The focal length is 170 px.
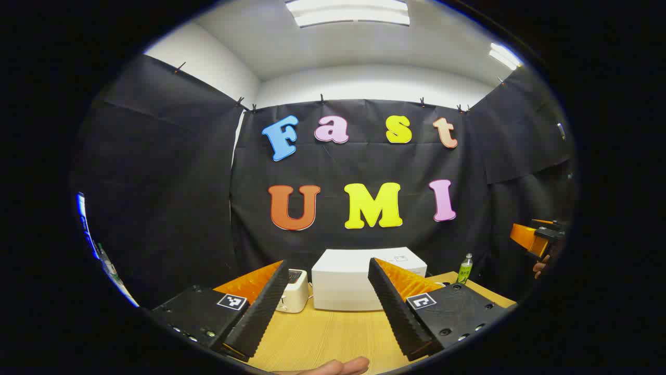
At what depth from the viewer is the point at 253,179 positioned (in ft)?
3.055

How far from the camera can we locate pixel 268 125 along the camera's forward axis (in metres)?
1.006

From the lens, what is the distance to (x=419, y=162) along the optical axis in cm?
90.5

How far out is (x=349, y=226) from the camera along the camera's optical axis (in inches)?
35.28

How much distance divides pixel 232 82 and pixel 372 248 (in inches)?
83.32

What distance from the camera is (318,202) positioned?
92.5 centimetres

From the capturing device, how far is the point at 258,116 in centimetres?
102.4

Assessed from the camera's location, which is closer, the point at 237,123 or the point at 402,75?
the point at 237,123

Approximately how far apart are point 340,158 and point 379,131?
0.334 m

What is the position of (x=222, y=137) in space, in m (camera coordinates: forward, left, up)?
(0.833, 0.673, 0.370)

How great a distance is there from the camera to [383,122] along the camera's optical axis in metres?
0.978

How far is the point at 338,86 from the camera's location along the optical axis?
1.436 m

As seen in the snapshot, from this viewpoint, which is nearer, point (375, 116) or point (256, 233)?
point (256, 233)

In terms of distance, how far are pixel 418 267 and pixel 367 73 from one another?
2004 mm

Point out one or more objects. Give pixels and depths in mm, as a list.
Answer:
- microwave (359,284): 453 mm

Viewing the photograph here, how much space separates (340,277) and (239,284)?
454 mm

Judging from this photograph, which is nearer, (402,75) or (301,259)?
(301,259)

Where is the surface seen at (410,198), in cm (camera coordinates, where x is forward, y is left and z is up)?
(87.9, -46.1, -5.6)
